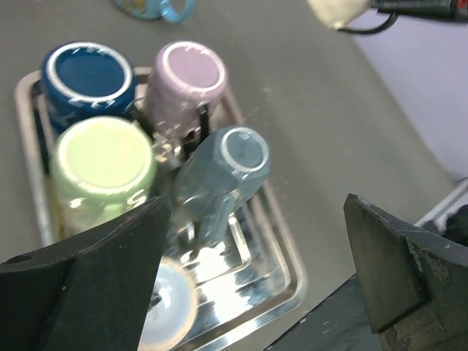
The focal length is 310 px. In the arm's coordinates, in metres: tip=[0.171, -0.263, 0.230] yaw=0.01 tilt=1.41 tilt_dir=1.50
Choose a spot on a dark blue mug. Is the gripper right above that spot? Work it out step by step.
Dark blue mug: pixel (89, 79)
Spot straight below the gripper: (167, 273)
Error right in the image ≈ -0.113 m
Error up in the image ≈ 0.149 m
Image right, in the arm's axes = (cos(yaw), sin(yaw)) = (cos(0.01), sin(0.01)) = (1.000, 0.010)
Image up, in the arm's axes = (-sin(yaw), cos(yaw)) = (-0.010, 1.000)
Move = error right × image right + error up × image up = -0.113 × (1.000, 0.010) + 0.149 × (-0.010, 1.000) = (-0.114, 0.148) m
Target = tip + move = (0.171, -0.263) + (-0.114, 0.148) = (0.057, -0.115) m
Distance to move = √((-0.114)² + 0.148²) = 0.187 m
Lined up (within 0.02 m)? 0.187 ≥ 0.02, so no
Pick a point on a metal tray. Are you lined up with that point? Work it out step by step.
Metal tray: pixel (250, 277)
Spot straight below the gripper: (167, 273)
Error right in the image ≈ 0.097 m
Error up in the image ≈ 0.005 m
Image right, in the arm's axes = (cos(yaw), sin(yaw)) = (cos(0.01), sin(0.01)) = (1.000, 0.010)
Image up, in the arm's axes = (-sin(yaw), cos(yaw)) = (-0.010, 1.000)
Move = error right × image right + error up × image up = 0.097 × (1.000, 0.010) + 0.005 × (-0.010, 1.000) = (0.097, 0.006) m
Target = tip + move = (0.171, -0.263) + (0.097, 0.006) = (0.268, -0.257) m
Distance to move = √(0.097² + 0.006²) = 0.097 m
Lined up (within 0.02 m)? 0.097 ≥ 0.02, so no
